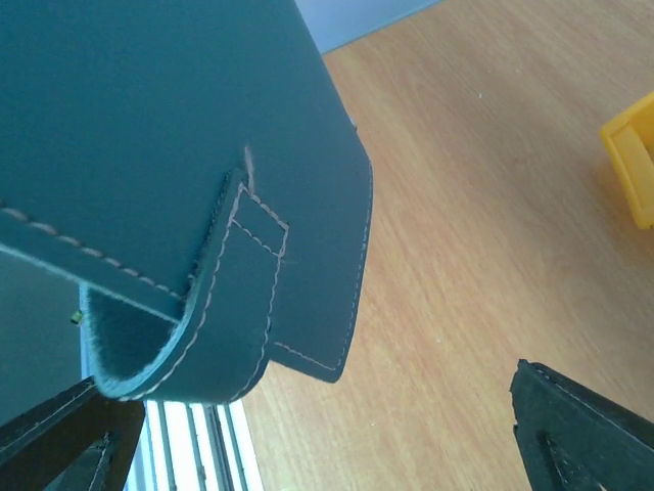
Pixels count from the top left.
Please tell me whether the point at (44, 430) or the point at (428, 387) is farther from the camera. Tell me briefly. the point at (428, 387)
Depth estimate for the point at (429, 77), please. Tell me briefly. Roughly 54.0 cm.
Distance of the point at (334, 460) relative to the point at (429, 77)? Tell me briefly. approx 47.5 cm
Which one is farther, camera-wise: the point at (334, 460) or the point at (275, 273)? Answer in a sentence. My answer is the point at (334, 460).
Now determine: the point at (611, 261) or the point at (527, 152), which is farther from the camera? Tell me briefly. Probably the point at (527, 152).
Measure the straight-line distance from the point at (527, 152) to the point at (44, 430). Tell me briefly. Best guess: 49.4 cm.
